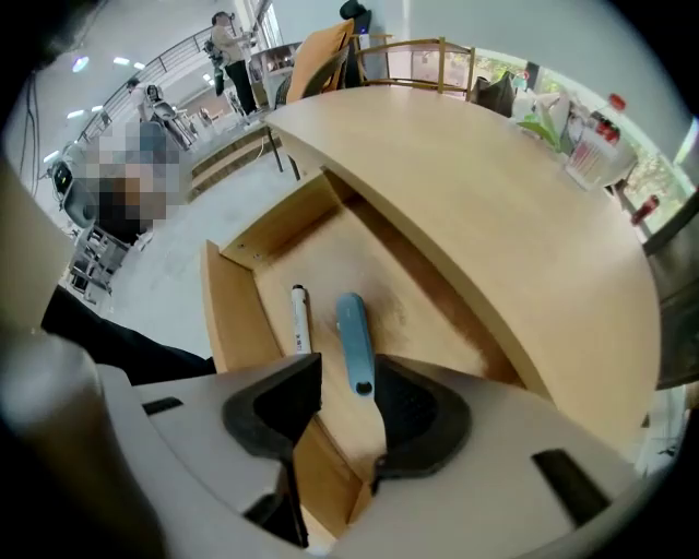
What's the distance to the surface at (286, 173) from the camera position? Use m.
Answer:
1.021 meters
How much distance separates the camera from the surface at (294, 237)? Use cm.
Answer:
24.9 centimeters
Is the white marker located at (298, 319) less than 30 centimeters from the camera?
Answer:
yes
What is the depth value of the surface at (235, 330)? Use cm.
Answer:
14.3 centimeters
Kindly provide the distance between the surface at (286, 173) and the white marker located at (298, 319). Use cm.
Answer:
120.4 centimeters
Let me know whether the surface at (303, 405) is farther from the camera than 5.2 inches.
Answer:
no
